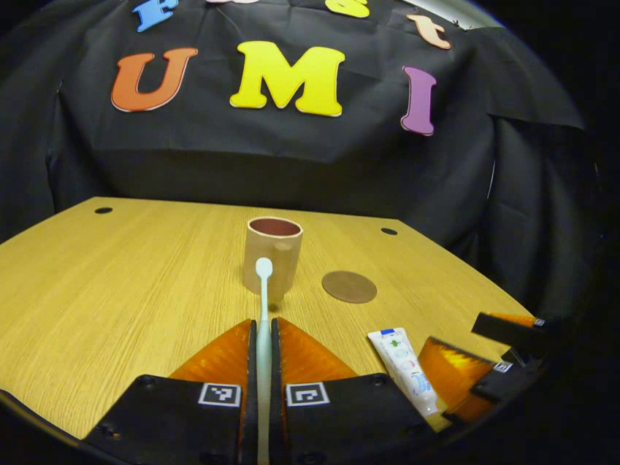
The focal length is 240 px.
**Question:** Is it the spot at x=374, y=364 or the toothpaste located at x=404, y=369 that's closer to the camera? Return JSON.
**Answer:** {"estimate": "toothpaste located at x=404, y=369"}

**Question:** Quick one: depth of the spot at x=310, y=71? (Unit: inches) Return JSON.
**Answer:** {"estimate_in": 21.5}

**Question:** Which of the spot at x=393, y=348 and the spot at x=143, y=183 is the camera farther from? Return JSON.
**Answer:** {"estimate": "spot at x=143, y=183"}

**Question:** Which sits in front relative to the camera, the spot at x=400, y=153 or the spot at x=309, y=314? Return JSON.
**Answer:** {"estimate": "spot at x=309, y=314"}

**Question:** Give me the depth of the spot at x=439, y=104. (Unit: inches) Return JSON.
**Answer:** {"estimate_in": 25.2}

